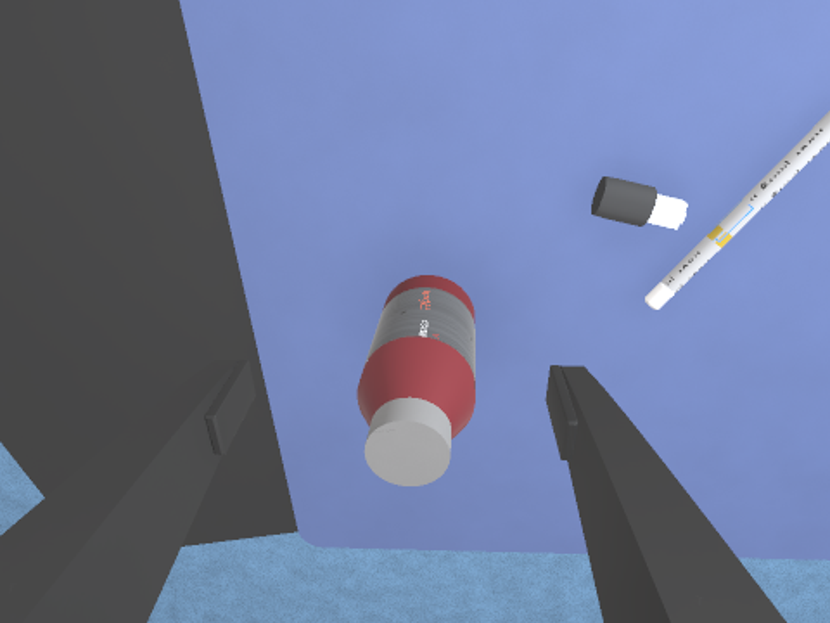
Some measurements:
Calculate the gripper-frame translation, excluding approach, that aligns the gripper with point (765, 189). Answer in a sentence.
Answer: 14.6 centimetres right and 0.9 centimetres up should do it.
how far sideways is the plug at (637, 205) from the tool tip
Tell me briefly.
Answer: 9.1 centimetres right or so.
By how much, and which way, is the pen at (756, 198) off to the side of the gripper? Tell me briefly.
Answer: Close to 14.3 centimetres right.
Along the gripper's forward direction, how far do the fingertips have left to the bottle at (419, 379)? Tell me briefly.
Answer: Roughly 6.2 centimetres ahead of the tips.
how far left right up down to get on the bottle at (419, 379)
Tell me briefly.
Answer: Approximately 0.0 centimetres right and 4.3 centimetres down.
lateral delta fingertips to point (87, 327)
Answer in a sentence.
Answer: It's 18.6 centimetres left.
Tell me whether point (789, 414) sits left of the fingers. Return a boolean.
Answer: False
